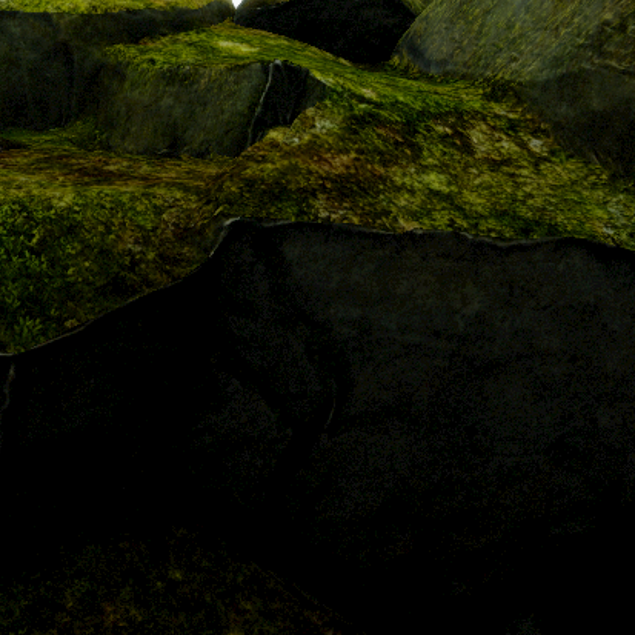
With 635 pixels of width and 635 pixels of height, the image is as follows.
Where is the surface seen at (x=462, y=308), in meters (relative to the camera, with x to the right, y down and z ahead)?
(0.41, -0.03, 1.40)

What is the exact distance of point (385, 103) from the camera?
1738 mm

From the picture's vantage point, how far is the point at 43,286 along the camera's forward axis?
1128mm

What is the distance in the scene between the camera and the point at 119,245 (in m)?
1.21

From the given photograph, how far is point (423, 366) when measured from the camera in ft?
4.88

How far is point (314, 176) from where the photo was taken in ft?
4.53

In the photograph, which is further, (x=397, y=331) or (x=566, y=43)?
(x=566, y=43)

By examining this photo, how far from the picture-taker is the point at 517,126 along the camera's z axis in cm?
177

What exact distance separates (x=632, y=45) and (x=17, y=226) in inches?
74.5

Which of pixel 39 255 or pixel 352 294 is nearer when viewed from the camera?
pixel 39 255

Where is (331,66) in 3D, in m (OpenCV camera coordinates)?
(0.07, -1.19, 2.21)

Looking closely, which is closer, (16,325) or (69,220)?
(16,325)

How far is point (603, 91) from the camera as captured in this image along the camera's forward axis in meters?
1.55

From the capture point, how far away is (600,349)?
1463mm

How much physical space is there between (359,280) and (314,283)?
12cm

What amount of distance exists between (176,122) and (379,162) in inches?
41.3

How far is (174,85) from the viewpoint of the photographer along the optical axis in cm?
209

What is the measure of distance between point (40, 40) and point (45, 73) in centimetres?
15

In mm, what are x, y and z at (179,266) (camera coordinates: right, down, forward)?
(-347, -131, 1229)

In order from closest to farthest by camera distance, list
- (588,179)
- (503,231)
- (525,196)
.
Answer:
1. (503,231)
2. (525,196)
3. (588,179)

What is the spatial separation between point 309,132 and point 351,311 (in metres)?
0.60

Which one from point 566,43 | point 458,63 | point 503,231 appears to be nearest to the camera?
point 503,231

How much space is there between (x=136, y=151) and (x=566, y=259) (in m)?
1.84
